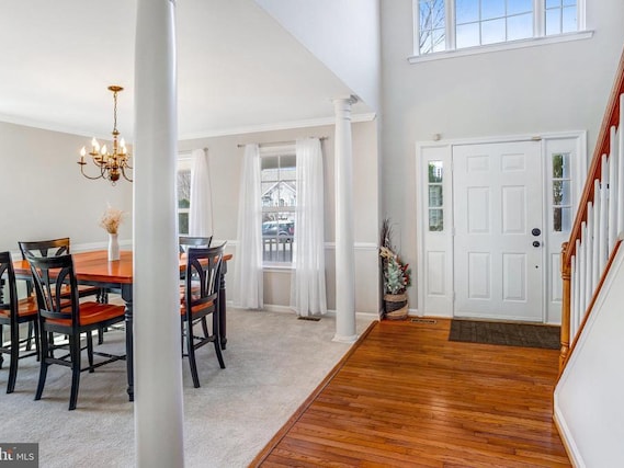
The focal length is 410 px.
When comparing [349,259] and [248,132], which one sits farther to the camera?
[248,132]

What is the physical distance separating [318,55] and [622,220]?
7.06 ft

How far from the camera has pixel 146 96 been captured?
1.70 meters

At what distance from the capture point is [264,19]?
7.63 feet

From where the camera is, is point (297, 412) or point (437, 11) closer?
point (297, 412)

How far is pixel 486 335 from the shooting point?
4.26m

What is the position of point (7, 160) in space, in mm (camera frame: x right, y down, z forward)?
(-3310, -798, 4490)

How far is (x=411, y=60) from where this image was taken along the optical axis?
496 cm

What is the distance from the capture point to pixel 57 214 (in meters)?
5.08

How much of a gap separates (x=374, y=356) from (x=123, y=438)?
2112mm

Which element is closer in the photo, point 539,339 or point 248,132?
point 539,339

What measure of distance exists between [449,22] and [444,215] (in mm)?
2300

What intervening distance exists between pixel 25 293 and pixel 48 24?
3.48 meters

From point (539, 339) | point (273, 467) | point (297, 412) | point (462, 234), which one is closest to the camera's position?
point (273, 467)

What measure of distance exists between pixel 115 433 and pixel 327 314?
9.67 feet

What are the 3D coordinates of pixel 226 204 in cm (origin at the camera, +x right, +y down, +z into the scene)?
(-116, -40, 559)

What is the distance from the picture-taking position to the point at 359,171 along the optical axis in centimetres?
490

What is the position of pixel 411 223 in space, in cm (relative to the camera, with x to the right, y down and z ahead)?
(122, -13, 505)

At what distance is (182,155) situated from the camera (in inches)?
229

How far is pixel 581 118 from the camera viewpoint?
14.4 ft

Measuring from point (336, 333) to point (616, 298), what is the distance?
9.46 ft

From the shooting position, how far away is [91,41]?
255cm

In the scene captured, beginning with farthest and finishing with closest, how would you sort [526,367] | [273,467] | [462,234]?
1. [462,234]
2. [526,367]
3. [273,467]
